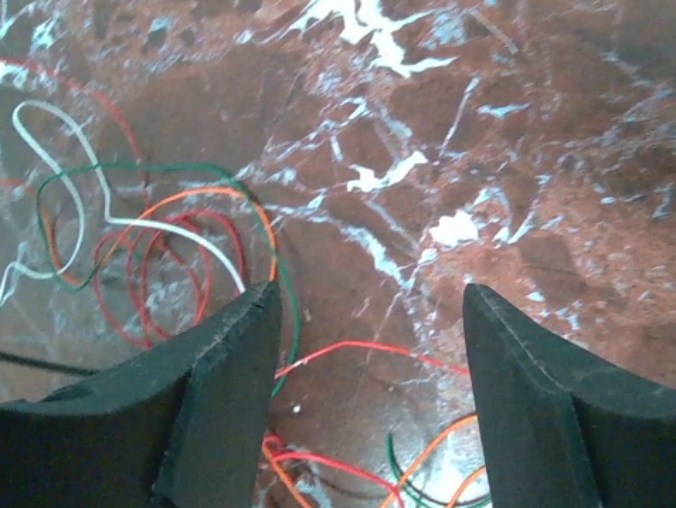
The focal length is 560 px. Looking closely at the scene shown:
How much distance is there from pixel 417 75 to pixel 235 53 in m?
0.114

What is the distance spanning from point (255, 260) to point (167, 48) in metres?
0.147

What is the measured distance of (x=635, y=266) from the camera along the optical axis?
210 millimetres

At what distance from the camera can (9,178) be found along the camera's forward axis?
41.6 cm

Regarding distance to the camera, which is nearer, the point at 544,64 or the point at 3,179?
the point at 544,64

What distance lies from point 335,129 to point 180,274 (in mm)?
127

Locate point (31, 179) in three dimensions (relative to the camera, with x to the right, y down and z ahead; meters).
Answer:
(-0.216, -0.053, 0.403)

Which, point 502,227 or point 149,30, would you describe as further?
point 149,30

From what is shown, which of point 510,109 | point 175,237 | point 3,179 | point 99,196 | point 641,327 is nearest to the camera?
point 641,327

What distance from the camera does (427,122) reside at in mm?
255

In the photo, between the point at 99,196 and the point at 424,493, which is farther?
the point at 99,196

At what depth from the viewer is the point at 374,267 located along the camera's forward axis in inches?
10.53

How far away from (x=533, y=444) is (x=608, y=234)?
15.8 centimetres

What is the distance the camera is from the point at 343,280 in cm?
27.5

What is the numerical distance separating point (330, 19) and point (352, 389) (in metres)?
0.187

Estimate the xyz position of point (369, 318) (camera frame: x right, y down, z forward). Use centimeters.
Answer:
(1.5, 3.1, 26.8)

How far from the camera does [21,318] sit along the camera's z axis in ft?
1.324

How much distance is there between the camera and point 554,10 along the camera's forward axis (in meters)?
0.226

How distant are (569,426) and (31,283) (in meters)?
0.408

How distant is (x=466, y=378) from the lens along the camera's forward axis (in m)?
0.244

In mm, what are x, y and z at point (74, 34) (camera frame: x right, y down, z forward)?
(-181, -151, 385)

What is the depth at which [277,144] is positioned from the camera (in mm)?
298

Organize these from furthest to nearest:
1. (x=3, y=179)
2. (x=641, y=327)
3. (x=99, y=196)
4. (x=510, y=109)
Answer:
(x=3, y=179) → (x=99, y=196) → (x=510, y=109) → (x=641, y=327)
